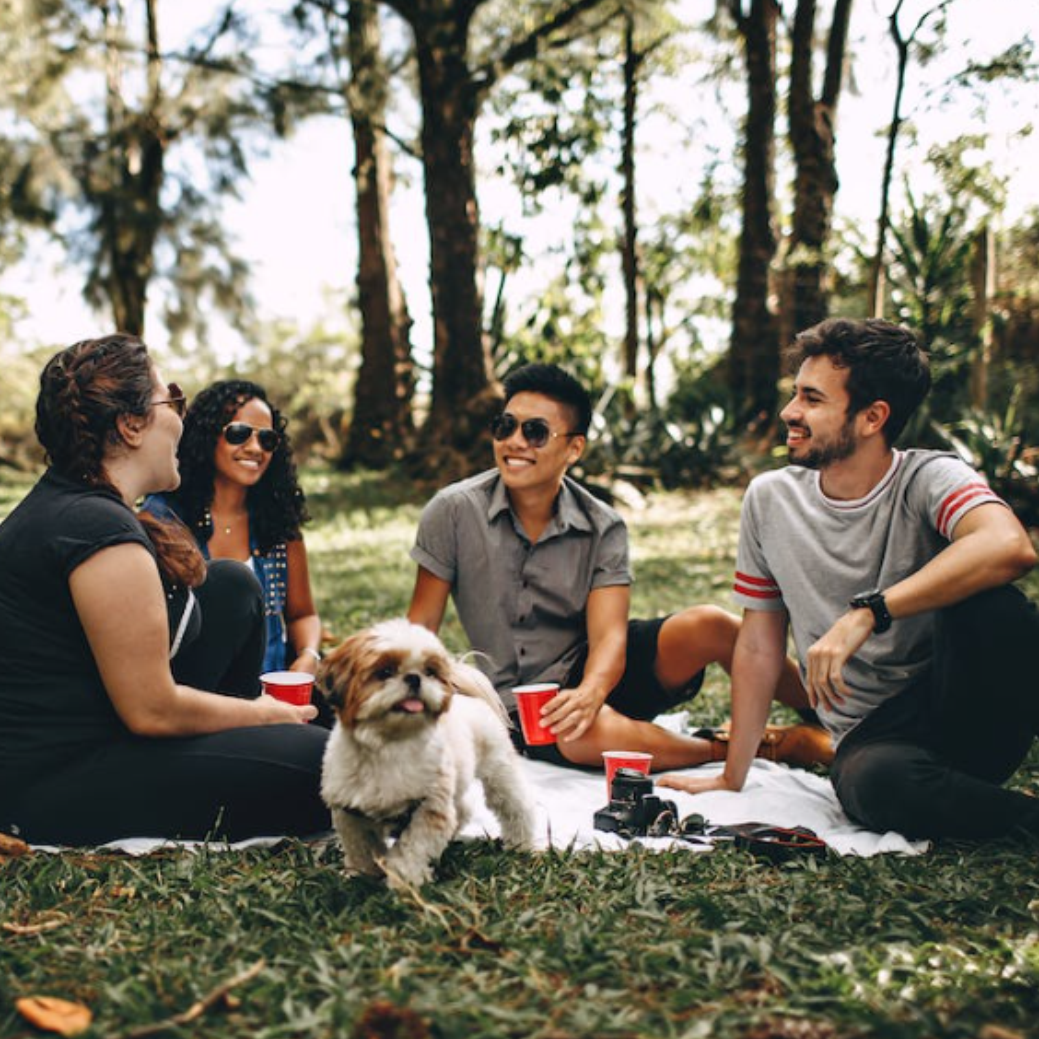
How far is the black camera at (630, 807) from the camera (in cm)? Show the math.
Opposite edges: (593, 814), (678, 814)
Physical span ≈ 28.4 cm
Apparent span = 678 − 593 = 85 px
Focal length ≈ 1010 px
Distance = focal length × physical span / apparent span = 1010 × 28.4 / 85 = 337.5 cm
